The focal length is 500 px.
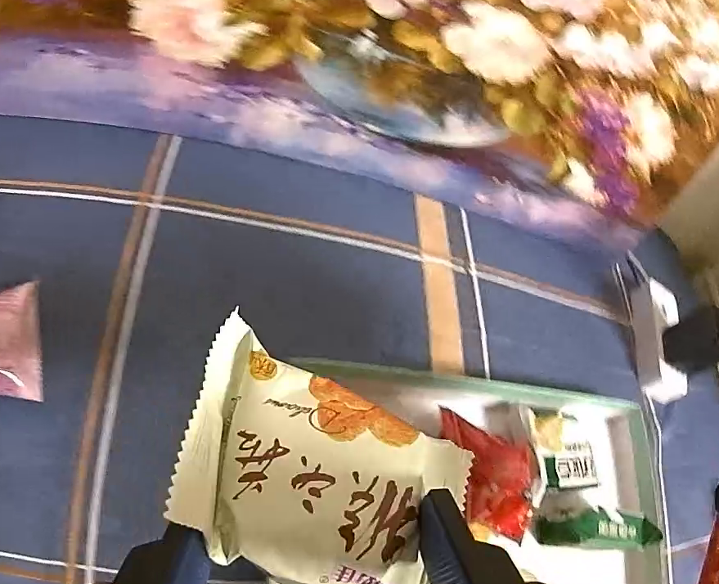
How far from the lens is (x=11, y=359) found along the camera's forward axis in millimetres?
204

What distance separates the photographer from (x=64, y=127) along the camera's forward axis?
317 millimetres

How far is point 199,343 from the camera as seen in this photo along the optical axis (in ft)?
0.903

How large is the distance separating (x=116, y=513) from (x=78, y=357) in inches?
3.49

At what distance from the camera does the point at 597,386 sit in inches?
15.40

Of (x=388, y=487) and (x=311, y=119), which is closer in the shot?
(x=388, y=487)

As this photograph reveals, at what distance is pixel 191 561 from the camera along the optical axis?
0.084 m

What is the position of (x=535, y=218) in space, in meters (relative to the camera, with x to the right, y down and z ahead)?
(0.160, -0.070, 0.438)

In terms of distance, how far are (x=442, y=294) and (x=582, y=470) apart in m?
0.161

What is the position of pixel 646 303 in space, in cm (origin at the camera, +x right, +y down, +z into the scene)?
(29.4, 0.1, 45.4)

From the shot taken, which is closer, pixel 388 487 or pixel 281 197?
pixel 388 487

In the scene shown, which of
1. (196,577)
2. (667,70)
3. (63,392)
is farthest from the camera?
(667,70)

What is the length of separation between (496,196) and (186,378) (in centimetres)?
29.5

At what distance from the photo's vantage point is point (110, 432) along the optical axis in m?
0.230

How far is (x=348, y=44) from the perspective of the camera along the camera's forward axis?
0.313 meters

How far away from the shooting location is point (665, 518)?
35.5 cm

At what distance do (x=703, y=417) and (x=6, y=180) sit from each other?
677 mm

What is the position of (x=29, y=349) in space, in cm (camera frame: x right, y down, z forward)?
(-16.8, 2.4, 21.6)

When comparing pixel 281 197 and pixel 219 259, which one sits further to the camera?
pixel 281 197

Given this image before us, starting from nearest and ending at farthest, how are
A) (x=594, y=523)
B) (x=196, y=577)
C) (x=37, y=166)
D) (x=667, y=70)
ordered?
(x=196, y=577) < (x=594, y=523) < (x=37, y=166) < (x=667, y=70)

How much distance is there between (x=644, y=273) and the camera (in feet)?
1.652

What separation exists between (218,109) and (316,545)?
1.040 ft

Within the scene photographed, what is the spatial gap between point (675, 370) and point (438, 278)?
25.9cm
